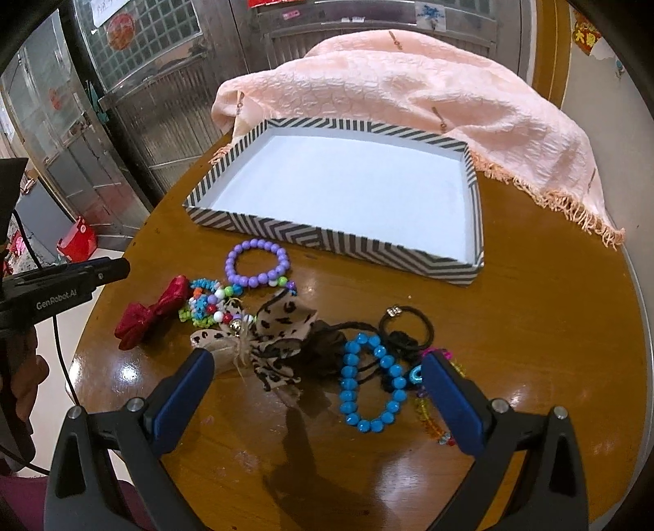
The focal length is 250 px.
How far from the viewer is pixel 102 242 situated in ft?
5.632

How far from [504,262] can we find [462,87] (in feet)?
0.958

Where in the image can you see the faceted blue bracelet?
(368, 384)

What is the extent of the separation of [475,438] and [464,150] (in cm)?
36.4

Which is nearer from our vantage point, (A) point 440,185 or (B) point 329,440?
(B) point 329,440

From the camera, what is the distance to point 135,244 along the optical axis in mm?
310

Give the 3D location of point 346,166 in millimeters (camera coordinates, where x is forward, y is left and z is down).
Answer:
(315, -41, -153)

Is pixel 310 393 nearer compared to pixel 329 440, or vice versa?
pixel 329 440

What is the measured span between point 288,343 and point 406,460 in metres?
0.129

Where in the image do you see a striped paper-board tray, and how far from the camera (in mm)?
[327, 239], 225 mm

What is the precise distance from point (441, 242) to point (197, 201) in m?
0.296

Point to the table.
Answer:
(552, 306)

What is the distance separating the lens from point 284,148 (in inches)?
14.23

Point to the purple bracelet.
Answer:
[256, 266]

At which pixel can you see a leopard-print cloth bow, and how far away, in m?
(270, 327), 0.141 m

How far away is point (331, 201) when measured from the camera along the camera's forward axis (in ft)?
0.926

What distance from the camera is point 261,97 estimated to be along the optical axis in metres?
0.375

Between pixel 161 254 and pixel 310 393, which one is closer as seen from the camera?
pixel 310 393

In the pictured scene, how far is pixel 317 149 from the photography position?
0.346 m

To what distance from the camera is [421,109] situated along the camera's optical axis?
32.6cm

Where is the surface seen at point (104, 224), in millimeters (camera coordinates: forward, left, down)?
(1598, 1898, -488)

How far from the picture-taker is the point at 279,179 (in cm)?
31.9
